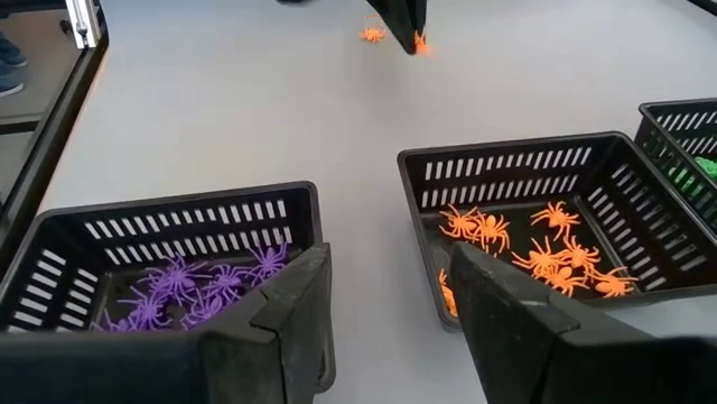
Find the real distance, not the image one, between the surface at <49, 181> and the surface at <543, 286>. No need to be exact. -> 370 millimeters.
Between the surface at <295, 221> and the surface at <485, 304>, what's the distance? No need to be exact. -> 160 millimeters.
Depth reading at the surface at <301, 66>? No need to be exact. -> 386 millimeters.
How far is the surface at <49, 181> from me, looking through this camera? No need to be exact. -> 298 millimeters.
